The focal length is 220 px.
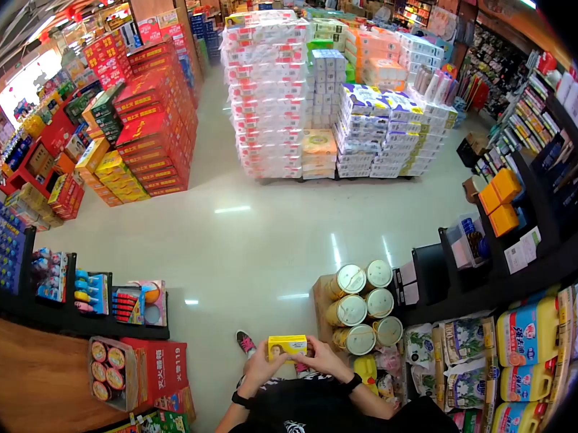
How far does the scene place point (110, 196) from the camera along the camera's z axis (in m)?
1.601

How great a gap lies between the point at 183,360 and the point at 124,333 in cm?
42.1

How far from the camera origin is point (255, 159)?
1.507 m

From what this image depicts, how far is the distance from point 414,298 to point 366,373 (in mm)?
536

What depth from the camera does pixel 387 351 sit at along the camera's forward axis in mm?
1030

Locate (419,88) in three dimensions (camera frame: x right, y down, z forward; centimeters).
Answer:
(96.7, -93.6, 121.5)

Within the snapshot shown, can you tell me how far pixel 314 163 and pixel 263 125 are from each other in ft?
2.031

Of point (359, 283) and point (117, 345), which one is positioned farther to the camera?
point (359, 283)

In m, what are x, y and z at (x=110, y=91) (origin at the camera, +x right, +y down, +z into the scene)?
(-1.468, -1.073, 1.178)

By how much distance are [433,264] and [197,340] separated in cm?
145.2

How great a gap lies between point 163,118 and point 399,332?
1956 mm

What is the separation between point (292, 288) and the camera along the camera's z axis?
6.468 ft

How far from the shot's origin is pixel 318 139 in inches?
65.00

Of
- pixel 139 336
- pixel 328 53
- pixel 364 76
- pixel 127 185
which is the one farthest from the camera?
pixel 127 185

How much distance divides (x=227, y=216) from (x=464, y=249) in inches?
70.24

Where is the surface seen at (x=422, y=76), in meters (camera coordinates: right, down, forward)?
(0.967, -0.989, 1.131)

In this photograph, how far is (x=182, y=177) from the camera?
175.8cm

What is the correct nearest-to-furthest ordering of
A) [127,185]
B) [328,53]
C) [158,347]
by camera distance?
1. [158,347]
2. [328,53]
3. [127,185]

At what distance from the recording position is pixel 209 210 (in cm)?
187.6

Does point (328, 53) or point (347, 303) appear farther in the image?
point (328, 53)

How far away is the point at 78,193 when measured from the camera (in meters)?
1.640

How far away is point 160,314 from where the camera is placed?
113.5 cm

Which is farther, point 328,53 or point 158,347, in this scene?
point 328,53
